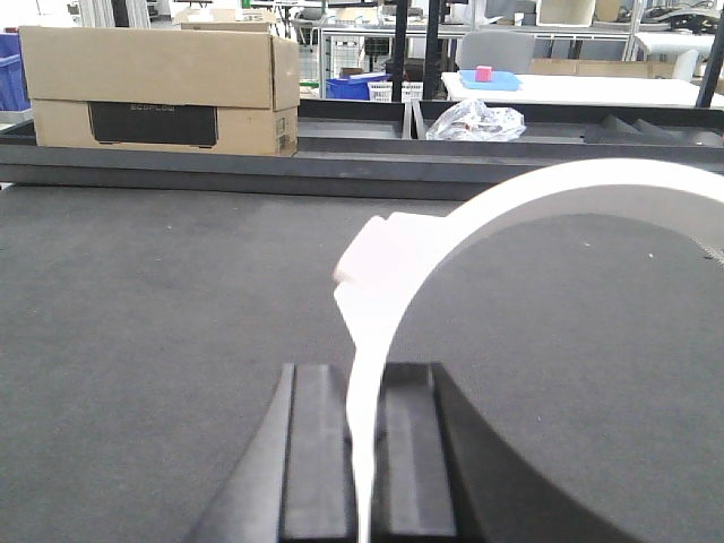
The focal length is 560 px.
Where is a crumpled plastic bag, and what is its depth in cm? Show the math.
Pixel: (474, 119)
Edge pixels: (436, 120), (524, 120)
Span in pixels = 524 - 436 = 88 px
Actual span ~ 25.6 cm
Distance from the camera = focal length * actual span / span in pixels = 560 * 25.6 / 88 = 162.9 cm
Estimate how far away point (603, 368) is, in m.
0.63
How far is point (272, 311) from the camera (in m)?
0.70
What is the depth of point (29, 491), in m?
0.45
